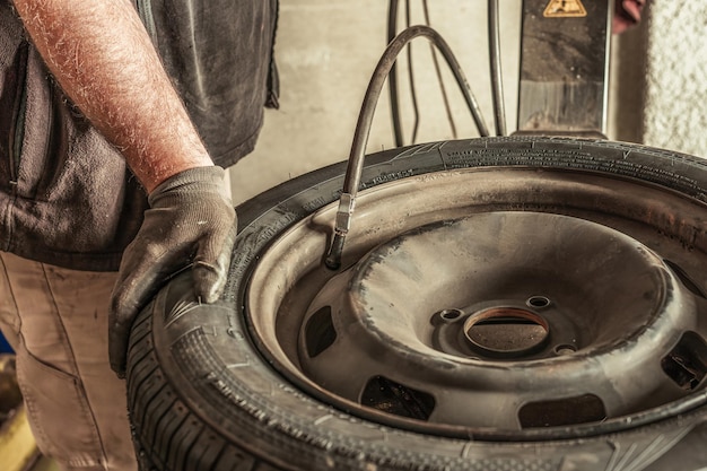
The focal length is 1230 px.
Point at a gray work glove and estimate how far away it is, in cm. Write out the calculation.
Location: (174, 247)
Edges: (111, 367), (224, 171)
Size in the image = sqrt((224 - 111)^2 + (367 - 171)^2) = 226 px
Real size: about 17.3 cm
Depth = focal length * real size / size in the image = 1230 * 17.3 / 226 = 94.2 cm
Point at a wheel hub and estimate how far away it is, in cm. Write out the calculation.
Location: (499, 321)
Edges: (303, 331), (692, 314)
Size in the image = sqrt((692 - 303)^2 + (331 - 314)^2) = 389 px
Real size: about 30.1 cm
Depth = focal length * real size / size in the image = 1230 * 30.1 / 389 = 95.2 cm
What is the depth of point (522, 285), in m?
1.015
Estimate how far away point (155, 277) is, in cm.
93.6
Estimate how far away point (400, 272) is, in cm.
98.6
